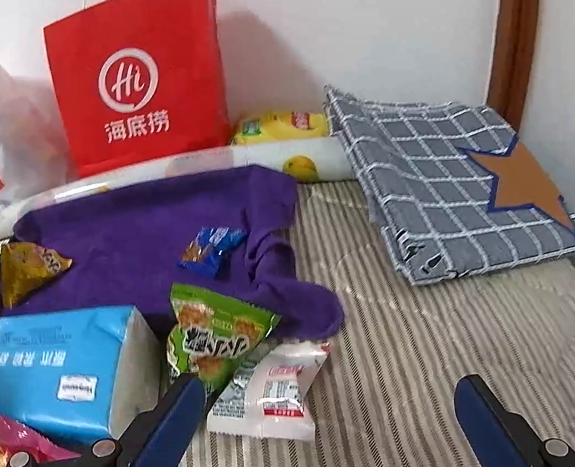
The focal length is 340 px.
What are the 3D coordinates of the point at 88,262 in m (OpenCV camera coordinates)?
(-0.212, 0.022, 0.314)

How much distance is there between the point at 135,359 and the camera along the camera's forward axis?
0.177 metres

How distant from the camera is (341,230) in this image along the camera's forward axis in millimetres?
337

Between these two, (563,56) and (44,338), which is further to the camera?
(563,56)

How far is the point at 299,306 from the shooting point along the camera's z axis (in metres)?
0.228

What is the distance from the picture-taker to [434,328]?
22.8cm

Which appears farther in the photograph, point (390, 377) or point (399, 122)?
point (399, 122)

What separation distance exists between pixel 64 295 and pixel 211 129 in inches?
10.20

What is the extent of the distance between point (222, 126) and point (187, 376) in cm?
37.8

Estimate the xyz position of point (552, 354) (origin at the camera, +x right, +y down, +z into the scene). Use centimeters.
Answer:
(20.6, 8.8, 19.2)

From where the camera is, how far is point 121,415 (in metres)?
0.142

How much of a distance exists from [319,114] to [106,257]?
1.226 feet

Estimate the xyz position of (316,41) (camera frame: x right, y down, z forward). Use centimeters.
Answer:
(3.5, -30.2, 46.6)

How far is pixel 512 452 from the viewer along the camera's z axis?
0.054 metres

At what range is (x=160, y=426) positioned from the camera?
0.074 metres

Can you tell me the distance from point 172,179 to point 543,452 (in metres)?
0.397

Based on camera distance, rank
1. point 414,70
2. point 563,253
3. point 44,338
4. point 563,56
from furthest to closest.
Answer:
1. point 414,70
2. point 563,56
3. point 563,253
4. point 44,338

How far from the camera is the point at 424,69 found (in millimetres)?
493

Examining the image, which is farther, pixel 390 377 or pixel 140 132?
pixel 140 132

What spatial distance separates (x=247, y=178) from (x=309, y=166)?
0.074 metres

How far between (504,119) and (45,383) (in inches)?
27.54

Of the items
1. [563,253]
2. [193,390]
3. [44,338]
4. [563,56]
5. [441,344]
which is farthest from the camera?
[563,56]

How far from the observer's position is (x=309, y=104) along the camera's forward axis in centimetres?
52.5
